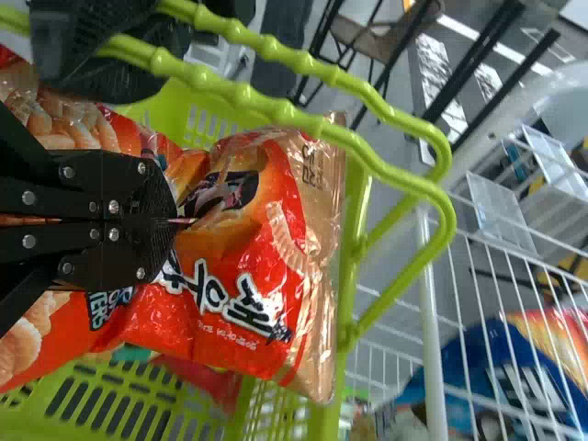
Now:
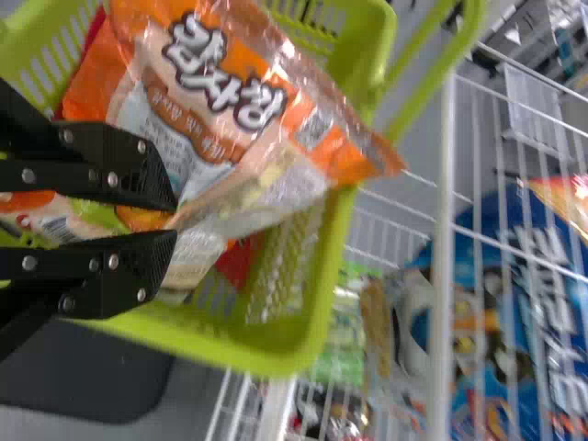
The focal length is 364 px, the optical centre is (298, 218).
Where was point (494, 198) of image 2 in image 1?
[478, 332]
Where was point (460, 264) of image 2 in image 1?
[453, 407]
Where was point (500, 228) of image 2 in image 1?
[489, 367]
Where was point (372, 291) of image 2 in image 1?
[362, 430]
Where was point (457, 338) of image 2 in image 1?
out of view
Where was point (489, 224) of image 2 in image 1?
[477, 361]
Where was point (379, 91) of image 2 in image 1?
[360, 246]
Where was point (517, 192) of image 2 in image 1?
[500, 327]
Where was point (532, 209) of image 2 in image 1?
[516, 348]
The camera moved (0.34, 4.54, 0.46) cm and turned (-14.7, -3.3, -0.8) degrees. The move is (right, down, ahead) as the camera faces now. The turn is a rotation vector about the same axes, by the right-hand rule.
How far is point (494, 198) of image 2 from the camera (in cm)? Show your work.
Same point in image 1: (478, 332)
Lens distortion: small
Without the rotation = (478, 332) rotated by (14.7, 3.3, 0.8) degrees = (495, 240)
Parallax in y = 240 − 198 = 42 px
Pixels from centre = 240 − 218 = 22 px
Depth = (focal length × move down − pixels from centre × move ahead) ÷ parallax = (364 × 4.54 − 22 × 0.46) ÷ 42 = (1652.56 − 10.12) ÷ 42 = 1642.44 ÷ 42 = 39.1 cm
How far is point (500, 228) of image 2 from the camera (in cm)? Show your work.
Same point in image 1: (489, 367)
Lens distortion: small
Without the rotation = (489, 367) rotated by (14.7, 3.3, 0.8) degrees = (501, 272)
Parallax in y = 272 − 228 = 44 px
Pixels from centre = 272 − 218 = 54 px
Depth = (focal length × move down − pixels from centre × move ahead) ÷ parallax = (364 × 4.54 − 54 × 0.46) ÷ 44 = (1652.56 − 24.84) ÷ 44 = 1627.72 ÷ 44 = 37.0 cm
